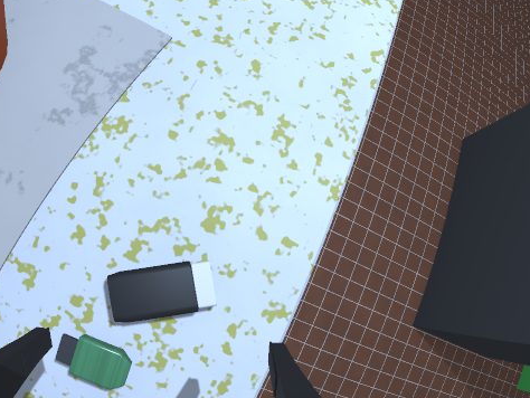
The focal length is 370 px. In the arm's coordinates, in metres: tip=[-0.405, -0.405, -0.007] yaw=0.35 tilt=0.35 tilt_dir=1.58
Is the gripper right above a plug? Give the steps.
Plug: pixel (161, 291)
Where the gripper would land: (165, 322)
Error right in the image: about -0.002 m
Error up in the image: about 0.016 m
Image right, in the arm's axes = (cos(yaw), sin(yaw)) = (cos(0.35), sin(0.35)) = (0.939, 0.343)
Image up, in the arm's axes = (-sin(yaw), cos(yaw)) = (-0.343, 0.939)
Move = error right * image right + error up * image up = -0.002 * (0.939, 0.343) + 0.016 * (-0.343, 0.939) = (-0.007, 0.014) m
Goal = tip + move = (-0.405, -0.405) + (-0.007, 0.014) = (-0.412, -0.391) m
Length of the move = sqrt((-0.007)^2 + 0.014^2) = 0.016 m
Lined up (within 0.02 m)? 0.016 < 0.02, so yes
